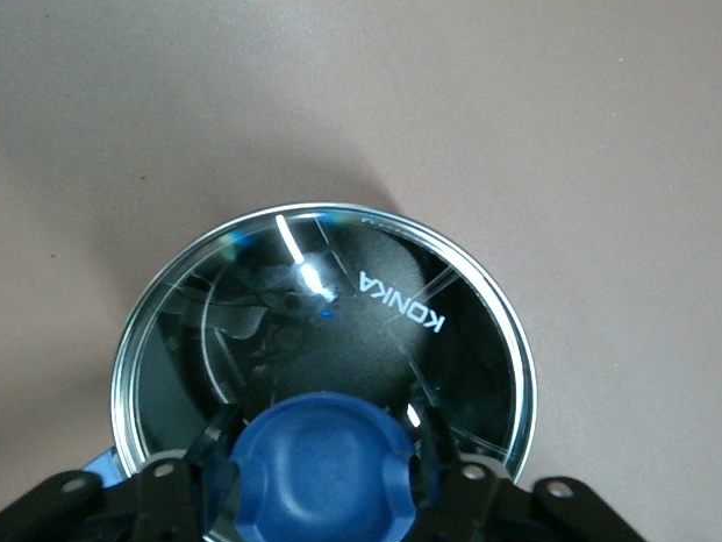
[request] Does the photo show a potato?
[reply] No
